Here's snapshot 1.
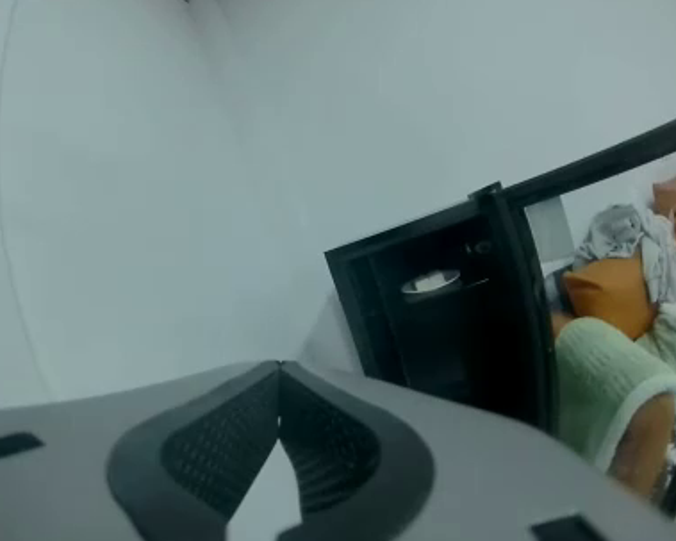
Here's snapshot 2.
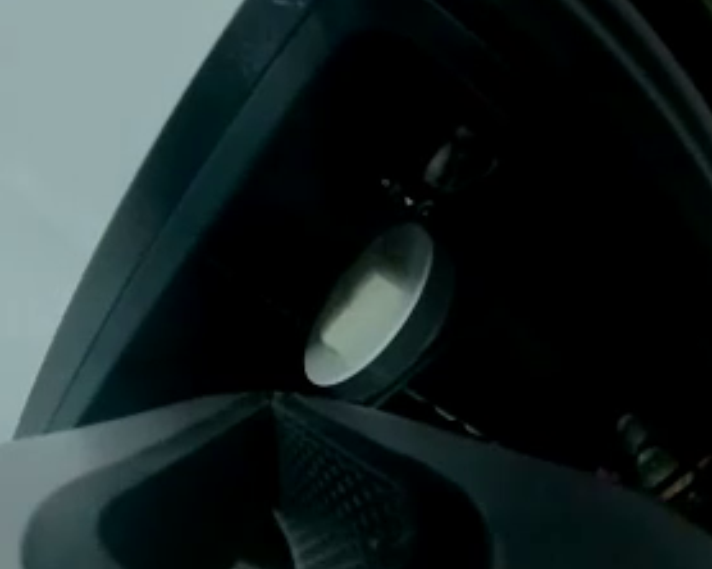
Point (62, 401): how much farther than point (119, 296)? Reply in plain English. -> By about 3.1 cm.
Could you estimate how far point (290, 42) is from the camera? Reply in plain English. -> I'd estimate 10.2 cm.
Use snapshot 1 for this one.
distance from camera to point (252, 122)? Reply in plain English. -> I'd say 99.9 cm.
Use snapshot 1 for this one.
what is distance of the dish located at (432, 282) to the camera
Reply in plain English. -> About 65.4 cm.
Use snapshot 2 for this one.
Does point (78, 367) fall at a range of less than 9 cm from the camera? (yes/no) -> No
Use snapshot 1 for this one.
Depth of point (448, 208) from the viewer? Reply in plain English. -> Roughly 50.5 cm.
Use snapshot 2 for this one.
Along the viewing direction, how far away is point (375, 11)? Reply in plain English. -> The camera is 9.9 cm from point (375, 11).
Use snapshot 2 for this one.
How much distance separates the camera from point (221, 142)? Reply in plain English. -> Its depth is about 11.7 cm.
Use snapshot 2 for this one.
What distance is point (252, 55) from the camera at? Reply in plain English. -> About 10.3 cm.
